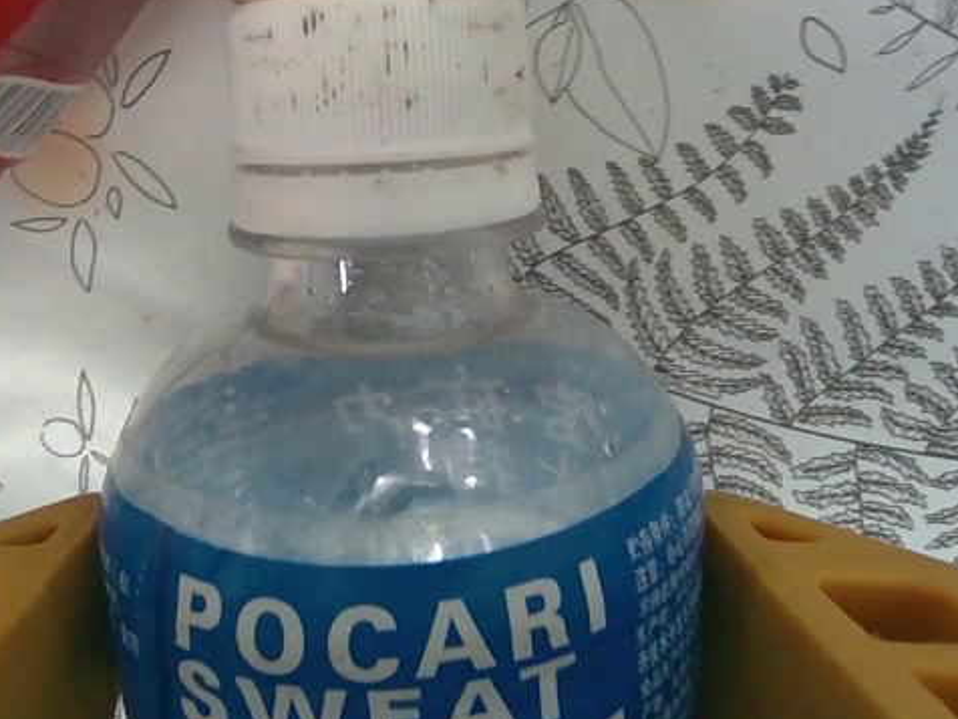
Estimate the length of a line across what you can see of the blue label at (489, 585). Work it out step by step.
Physical size ≈ 5.5 cm
Edge pixels: (107, 585), (699, 585)
Size in the image = 699 - 107 = 592 px
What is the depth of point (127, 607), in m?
0.07
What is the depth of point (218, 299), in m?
0.12
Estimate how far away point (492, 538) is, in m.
0.06
